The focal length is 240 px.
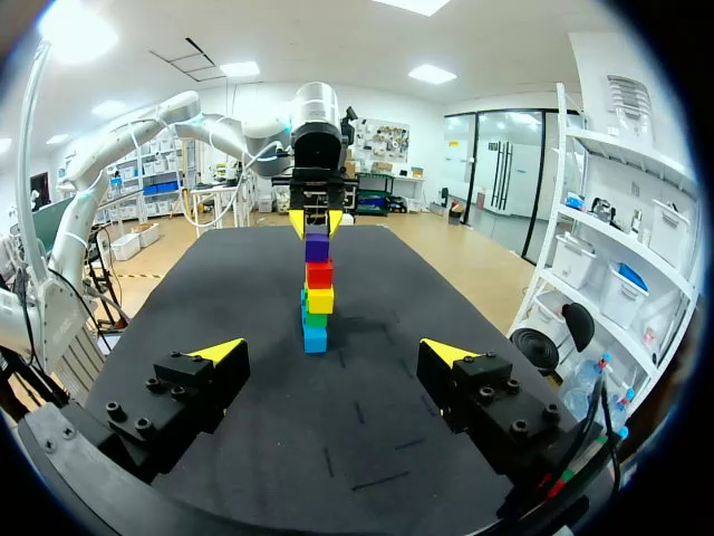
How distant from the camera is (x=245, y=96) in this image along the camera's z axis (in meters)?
3.463

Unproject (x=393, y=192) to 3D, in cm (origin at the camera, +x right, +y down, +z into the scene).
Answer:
(107.9, -138.3, 466.8)

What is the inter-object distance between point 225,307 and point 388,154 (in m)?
4.756

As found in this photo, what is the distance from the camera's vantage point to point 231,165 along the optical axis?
1992mm

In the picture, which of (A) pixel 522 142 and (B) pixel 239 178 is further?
(A) pixel 522 142

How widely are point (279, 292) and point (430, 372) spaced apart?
397mm

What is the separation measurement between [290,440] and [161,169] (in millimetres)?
4913

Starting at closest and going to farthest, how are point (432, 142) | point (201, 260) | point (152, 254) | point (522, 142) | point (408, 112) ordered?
1. point (201, 260)
2. point (152, 254)
3. point (522, 142)
4. point (408, 112)
5. point (432, 142)

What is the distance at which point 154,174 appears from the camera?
127.75 inches

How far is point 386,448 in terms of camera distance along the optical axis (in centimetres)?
18.4

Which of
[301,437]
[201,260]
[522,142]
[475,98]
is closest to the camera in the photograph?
[301,437]

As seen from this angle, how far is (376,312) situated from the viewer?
1.354ft

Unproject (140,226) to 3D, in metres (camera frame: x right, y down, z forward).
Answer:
(-2.888, -0.479, 2.447)

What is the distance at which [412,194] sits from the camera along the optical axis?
477.5cm

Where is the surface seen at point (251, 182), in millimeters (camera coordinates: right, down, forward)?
(-1515, -1302, 3648)

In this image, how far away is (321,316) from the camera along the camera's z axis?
311mm

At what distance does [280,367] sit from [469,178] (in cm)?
484.8

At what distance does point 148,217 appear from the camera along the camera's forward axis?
139.20 inches

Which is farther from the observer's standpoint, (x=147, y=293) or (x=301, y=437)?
(x=147, y=293)

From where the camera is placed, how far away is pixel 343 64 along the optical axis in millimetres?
2837

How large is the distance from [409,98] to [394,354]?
207.25 inches

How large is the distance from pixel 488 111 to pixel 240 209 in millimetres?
4508
